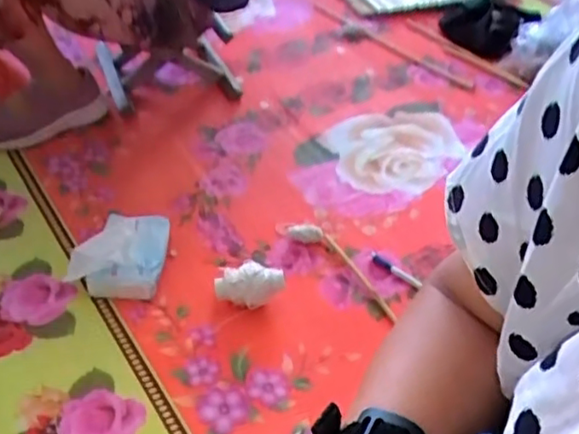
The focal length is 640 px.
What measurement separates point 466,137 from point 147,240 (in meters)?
0.83

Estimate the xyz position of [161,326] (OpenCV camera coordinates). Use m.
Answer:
(-0.194, 0.167, 0.974)

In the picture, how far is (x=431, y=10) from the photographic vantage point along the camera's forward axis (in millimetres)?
2092

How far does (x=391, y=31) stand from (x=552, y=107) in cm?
188.6

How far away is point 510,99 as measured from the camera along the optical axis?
5.668ft

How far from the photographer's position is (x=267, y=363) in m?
0.94

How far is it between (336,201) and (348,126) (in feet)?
1.11

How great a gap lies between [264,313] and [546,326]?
73.3 centimetres

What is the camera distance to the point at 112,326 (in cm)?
95.8

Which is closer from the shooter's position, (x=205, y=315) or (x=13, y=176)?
(x=205, y=315)

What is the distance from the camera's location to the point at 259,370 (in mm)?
919

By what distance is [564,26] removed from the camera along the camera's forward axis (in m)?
1.75

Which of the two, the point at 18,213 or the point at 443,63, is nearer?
the point at 18,213

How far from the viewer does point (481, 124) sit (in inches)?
62.61

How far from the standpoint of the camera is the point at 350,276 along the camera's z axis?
1091 mm

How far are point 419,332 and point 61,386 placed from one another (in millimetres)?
633

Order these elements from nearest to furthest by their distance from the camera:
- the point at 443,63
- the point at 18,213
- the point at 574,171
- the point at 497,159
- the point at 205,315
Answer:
the point at 574,171 → the point at 497,159 → the point at 205,315 → the point at 18,213 → the point at 443,63

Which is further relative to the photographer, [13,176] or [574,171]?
[13,176]

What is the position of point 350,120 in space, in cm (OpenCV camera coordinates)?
(15.1, -24.1, 160.4)

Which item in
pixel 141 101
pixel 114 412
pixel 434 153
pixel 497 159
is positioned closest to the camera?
pixel 497 159

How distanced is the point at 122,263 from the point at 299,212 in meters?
0.52

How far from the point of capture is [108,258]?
1.01 metres

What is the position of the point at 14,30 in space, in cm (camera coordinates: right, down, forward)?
(-44.6, -30.3, 104.4)
